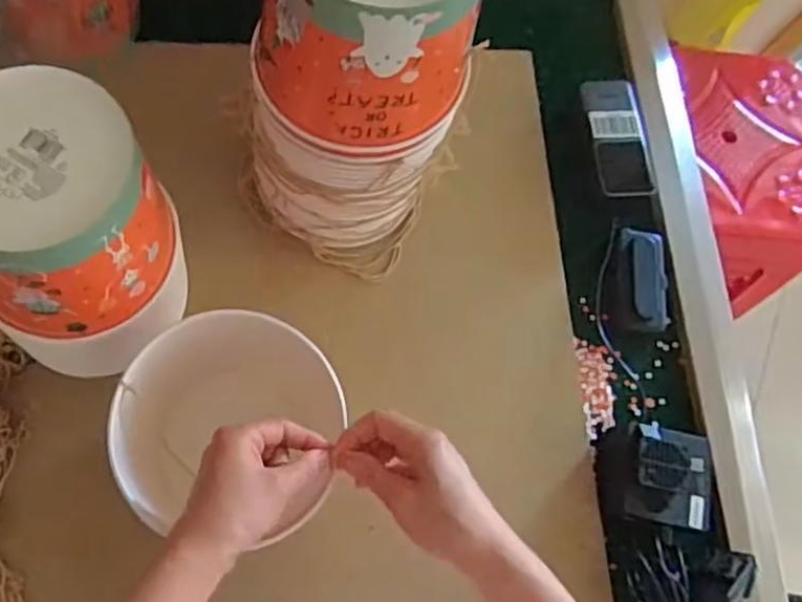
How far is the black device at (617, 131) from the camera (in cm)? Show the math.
Edges: (604, 80), (630, 197)
Actual size ≈ 12.1 cm
Size in the image = sqrt((630 - 604)^2 + (197 - 80)^2) = 120 px
Focal length ≈ 710 px
Depth = focal length * actual size / size in the image = 710 * 12.1 / 120 = 71.6 cm
